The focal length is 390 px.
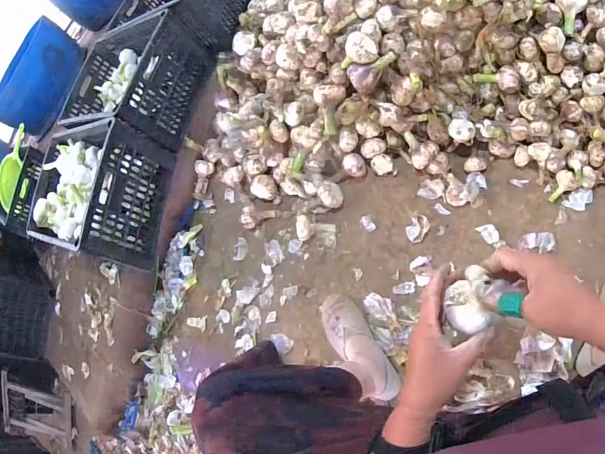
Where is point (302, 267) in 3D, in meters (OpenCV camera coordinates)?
(-0.001, 0.089, 0.863)

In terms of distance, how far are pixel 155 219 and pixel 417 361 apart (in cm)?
76.0

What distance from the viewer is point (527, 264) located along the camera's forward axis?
12.09 inches

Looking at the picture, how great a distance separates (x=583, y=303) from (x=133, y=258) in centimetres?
93.5

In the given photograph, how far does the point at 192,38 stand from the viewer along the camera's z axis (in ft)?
2.98

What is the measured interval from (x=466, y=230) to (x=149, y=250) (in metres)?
0.74

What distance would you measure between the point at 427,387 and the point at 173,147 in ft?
2.81

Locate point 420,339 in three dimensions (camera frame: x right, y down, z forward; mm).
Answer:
(105, 107, 344)

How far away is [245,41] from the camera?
88.1cm

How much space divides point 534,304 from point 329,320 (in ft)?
1.67

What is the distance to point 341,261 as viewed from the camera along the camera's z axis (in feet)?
2.67

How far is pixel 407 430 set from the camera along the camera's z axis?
1.061 ft

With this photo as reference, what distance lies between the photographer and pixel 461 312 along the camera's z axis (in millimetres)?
348

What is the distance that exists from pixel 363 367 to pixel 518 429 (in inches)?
14.39

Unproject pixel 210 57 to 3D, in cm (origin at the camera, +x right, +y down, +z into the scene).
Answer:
(-27.7, -44.0, 97.8)

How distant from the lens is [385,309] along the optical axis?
0.74 metres

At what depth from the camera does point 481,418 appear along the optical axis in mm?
345

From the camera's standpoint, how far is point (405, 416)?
1.080 feet
